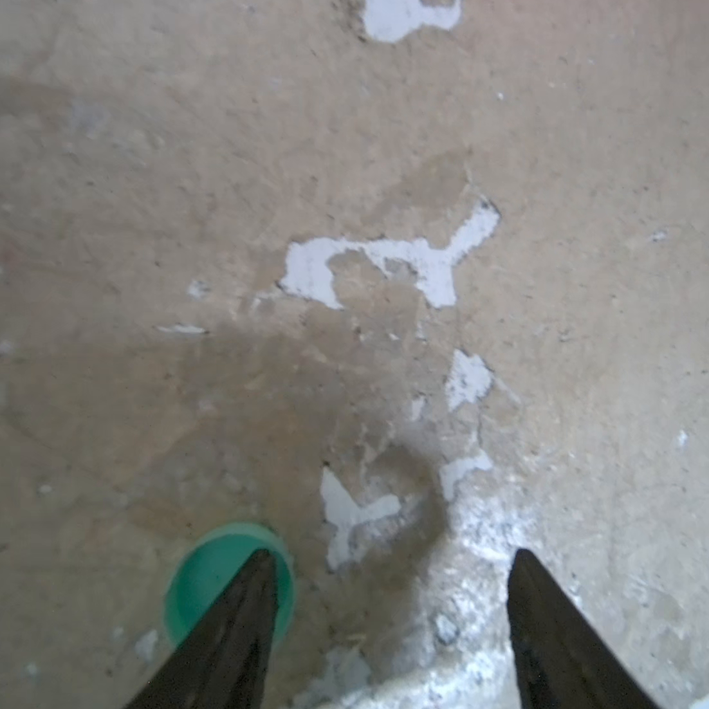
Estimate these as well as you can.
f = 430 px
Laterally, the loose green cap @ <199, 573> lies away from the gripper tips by 4.3 cm left.
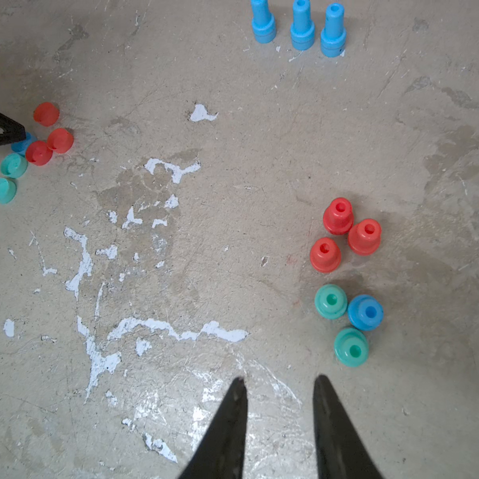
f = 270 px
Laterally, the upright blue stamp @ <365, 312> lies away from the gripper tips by 6.0 cm right.
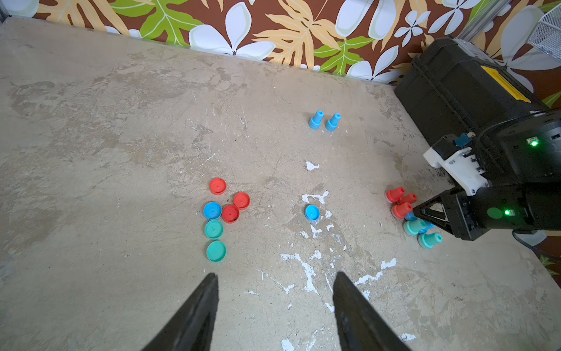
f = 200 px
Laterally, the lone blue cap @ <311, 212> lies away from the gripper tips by 6.0 cm right.
